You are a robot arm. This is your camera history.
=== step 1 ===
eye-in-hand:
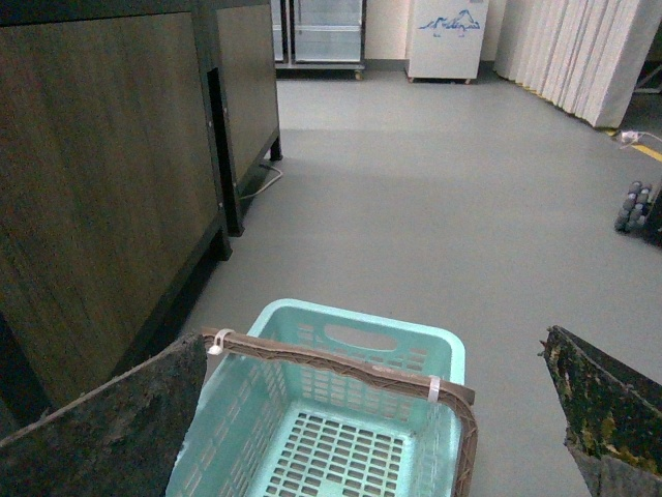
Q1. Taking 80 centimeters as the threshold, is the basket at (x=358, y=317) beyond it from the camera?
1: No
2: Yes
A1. 1

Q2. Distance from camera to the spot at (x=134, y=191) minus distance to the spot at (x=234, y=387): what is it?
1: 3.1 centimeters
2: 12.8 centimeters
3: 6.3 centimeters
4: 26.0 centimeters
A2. 2

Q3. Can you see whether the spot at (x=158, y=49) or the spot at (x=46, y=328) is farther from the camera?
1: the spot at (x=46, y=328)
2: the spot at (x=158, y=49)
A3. 2

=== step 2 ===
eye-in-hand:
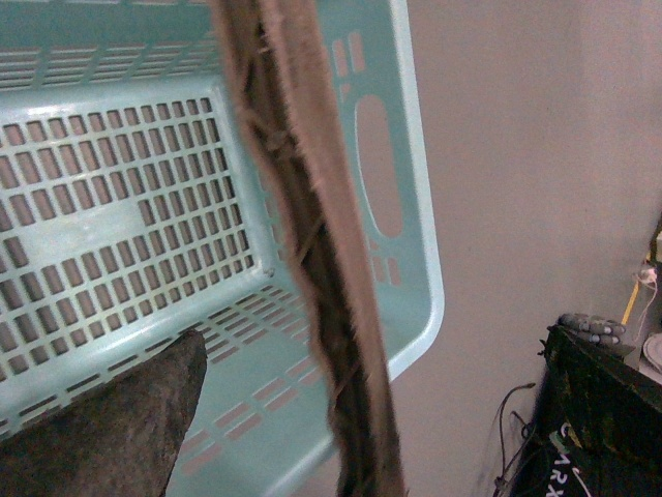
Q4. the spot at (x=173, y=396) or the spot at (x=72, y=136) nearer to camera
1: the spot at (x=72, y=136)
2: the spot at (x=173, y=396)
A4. 2

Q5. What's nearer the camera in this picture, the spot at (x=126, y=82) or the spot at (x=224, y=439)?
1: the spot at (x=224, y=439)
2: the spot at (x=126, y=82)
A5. 1

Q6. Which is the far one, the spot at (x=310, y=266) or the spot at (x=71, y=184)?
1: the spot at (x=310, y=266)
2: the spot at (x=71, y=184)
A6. 2

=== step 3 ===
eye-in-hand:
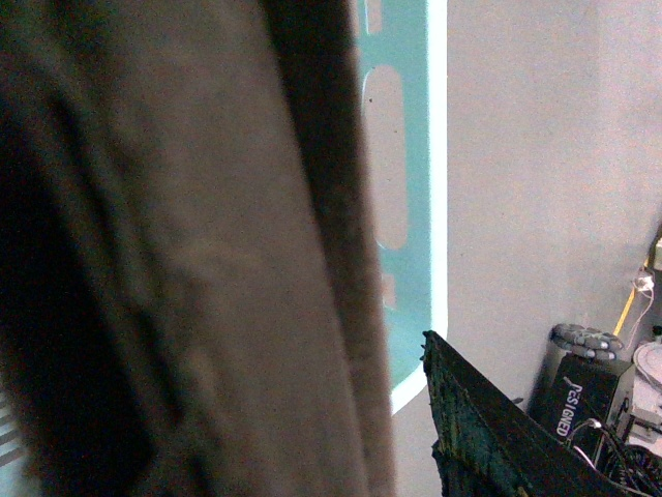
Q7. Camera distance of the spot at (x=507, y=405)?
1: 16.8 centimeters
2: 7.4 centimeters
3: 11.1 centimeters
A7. 2

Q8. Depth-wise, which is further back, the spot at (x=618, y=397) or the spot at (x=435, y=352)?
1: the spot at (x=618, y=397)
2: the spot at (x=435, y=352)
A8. 1

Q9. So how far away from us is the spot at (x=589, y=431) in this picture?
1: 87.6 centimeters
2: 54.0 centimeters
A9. 1

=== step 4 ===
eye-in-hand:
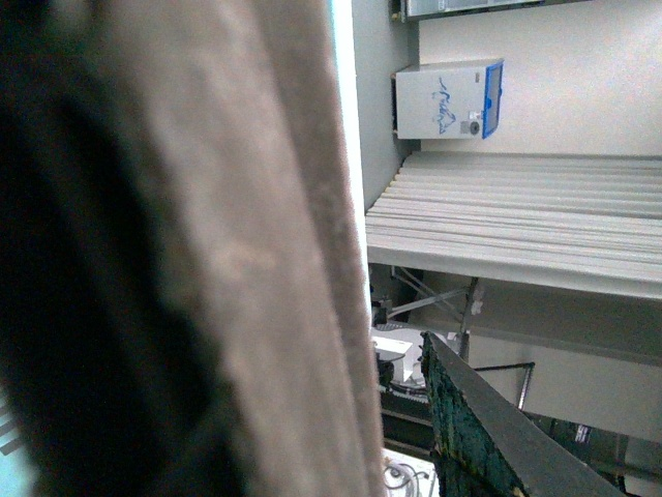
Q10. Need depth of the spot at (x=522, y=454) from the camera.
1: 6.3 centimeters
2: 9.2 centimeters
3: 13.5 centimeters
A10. 1

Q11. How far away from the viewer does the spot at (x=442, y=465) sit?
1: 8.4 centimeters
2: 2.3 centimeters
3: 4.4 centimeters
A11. 1

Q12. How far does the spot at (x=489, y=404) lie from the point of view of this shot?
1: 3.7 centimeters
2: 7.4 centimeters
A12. 2

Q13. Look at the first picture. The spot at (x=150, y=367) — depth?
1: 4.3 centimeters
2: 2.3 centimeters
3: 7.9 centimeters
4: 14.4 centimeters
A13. 3

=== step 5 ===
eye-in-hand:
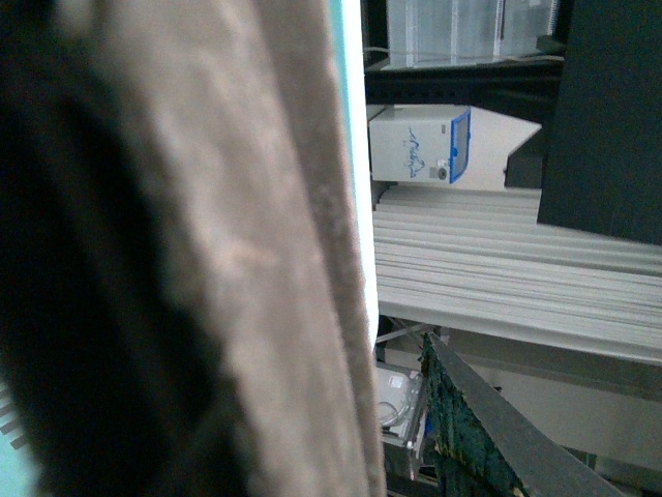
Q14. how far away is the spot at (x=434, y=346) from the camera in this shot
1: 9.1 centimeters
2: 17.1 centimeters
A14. 1

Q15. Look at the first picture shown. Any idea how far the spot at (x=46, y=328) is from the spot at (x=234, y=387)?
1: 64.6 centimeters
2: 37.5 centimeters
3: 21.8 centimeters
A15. 3

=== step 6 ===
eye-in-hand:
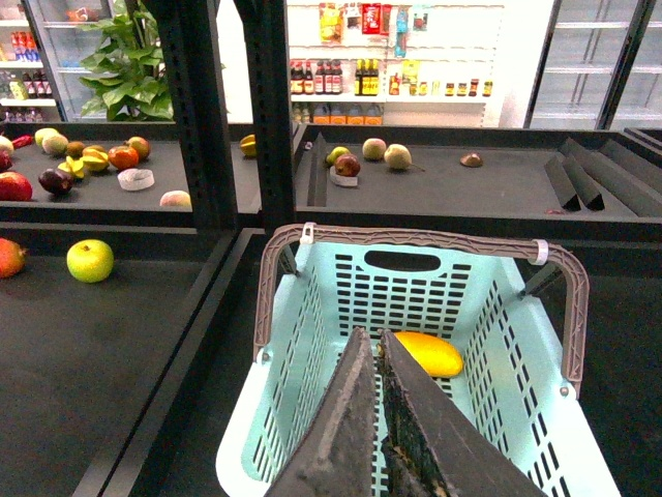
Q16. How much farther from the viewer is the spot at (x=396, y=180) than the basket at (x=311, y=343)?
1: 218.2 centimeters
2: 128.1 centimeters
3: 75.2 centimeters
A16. 3

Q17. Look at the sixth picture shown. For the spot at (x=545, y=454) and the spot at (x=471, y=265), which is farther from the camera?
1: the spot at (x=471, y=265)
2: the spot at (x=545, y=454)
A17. 1

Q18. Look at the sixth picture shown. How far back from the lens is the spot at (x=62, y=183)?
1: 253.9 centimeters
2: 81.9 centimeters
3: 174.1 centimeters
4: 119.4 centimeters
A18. 4

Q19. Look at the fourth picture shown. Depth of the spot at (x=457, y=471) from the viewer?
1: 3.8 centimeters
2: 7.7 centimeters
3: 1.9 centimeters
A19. 2

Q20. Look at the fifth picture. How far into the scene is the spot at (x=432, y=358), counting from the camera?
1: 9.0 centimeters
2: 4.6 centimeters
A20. 1

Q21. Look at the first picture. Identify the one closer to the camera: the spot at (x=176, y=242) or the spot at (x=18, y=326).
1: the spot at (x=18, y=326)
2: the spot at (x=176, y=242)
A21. 1

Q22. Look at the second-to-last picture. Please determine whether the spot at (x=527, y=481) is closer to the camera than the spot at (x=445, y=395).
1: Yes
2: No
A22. 1

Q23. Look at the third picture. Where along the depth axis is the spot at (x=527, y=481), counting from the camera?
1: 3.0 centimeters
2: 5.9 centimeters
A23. 2

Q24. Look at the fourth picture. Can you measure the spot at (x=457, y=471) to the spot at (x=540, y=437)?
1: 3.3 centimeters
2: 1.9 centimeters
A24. 2

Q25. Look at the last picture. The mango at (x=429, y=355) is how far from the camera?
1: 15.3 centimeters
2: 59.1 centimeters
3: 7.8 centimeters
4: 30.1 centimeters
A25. 2

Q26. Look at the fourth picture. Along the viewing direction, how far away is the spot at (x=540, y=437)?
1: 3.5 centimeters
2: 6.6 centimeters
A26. 2

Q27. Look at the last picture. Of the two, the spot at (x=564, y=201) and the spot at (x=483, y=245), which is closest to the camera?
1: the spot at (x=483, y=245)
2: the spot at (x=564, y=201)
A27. 1

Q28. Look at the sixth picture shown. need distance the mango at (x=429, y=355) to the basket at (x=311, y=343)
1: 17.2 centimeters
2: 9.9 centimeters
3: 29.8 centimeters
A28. 1

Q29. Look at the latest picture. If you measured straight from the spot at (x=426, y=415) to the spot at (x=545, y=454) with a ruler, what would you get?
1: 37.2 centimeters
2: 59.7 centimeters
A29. 1

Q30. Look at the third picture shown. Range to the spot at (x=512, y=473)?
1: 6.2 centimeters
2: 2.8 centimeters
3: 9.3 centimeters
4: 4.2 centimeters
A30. 1

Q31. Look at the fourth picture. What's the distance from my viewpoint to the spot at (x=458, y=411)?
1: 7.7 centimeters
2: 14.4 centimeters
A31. 1

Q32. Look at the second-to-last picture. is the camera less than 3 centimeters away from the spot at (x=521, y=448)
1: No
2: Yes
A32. 1

